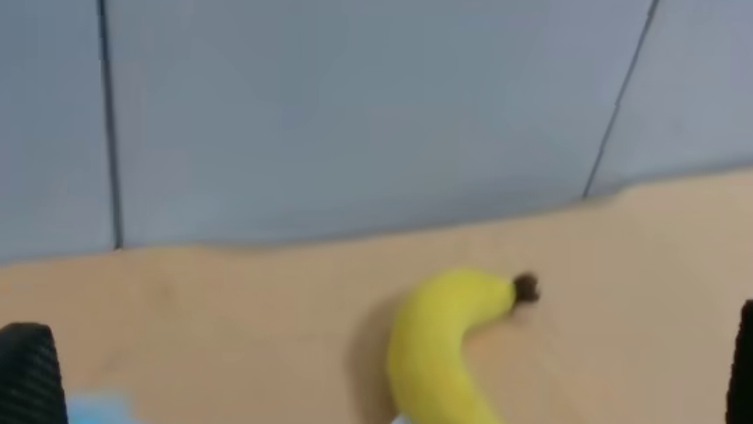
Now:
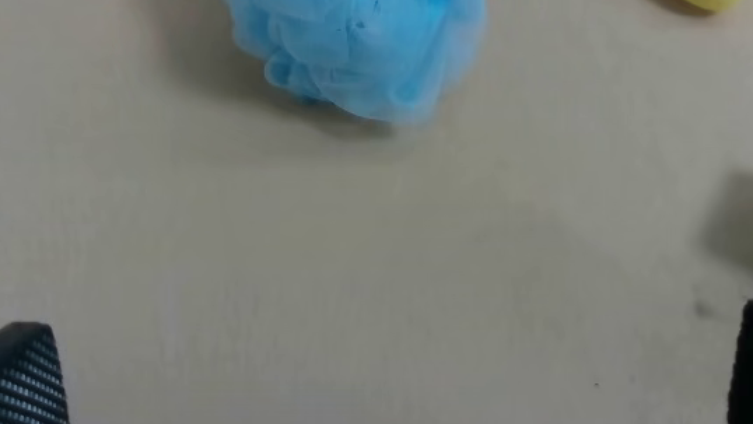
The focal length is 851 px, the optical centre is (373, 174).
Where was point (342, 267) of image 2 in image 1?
out of view
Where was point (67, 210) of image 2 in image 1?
out of view
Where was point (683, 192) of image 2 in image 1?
out of view
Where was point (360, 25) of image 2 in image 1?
out of view
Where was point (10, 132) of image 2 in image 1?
out of view
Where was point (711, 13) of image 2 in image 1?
out of view
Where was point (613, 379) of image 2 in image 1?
out of view
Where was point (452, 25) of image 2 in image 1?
out of view
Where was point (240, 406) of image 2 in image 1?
out of view
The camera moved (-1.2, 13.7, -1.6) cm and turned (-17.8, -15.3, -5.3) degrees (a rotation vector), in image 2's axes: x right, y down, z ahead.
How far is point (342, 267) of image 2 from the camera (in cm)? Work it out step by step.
Match in image 1: out of view, so can't triangulate
Depth by eye ≈ 40.1 cm
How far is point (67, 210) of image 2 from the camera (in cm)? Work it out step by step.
Match in image 1: out of view, so can't triangulate
Depth by eye ≈ 41.4 cm
